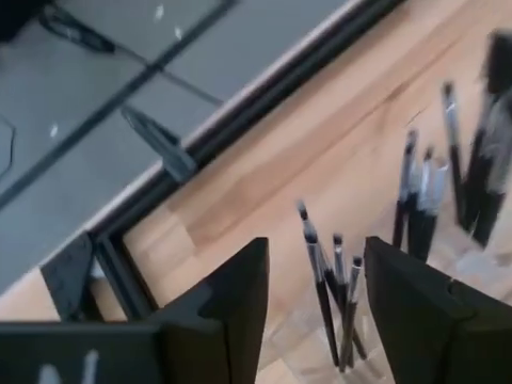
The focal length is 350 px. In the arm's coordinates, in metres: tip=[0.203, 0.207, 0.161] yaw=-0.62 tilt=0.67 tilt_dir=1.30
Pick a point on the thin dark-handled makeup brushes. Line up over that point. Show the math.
Thin dark-handled makeup brushes: at (418, 197)
Going straight down, the gripper lands at: (359, 278)
Error right in the image ≈ 0.041 m
Error up in the image ≈ 0.039 m
Image right, in the arm's axes = (cos(yaw), sin(yaw)) = (cos(-0.62), sin(-0.62)) = (0.814, -0.581)
Image up, in the arm's axes = (-sin(yaw), cos(yaw)) = (0.581, 0.814)
Move = error right × image right + error up × image up = 0.041 × (0.814, -0.581) + 0.039 × (0.581, 0.814) = (0.056, 0.008) m
Goal = tip + move = (0.203, 0.207) + (0.056, 0.008) = (0.259, 0.215) m
Length of the move = √(0.056² + 0.008²) = 0.057 m
Lined up before the move (within 0.02 m)? 0.057 ≥ 0.02, so no
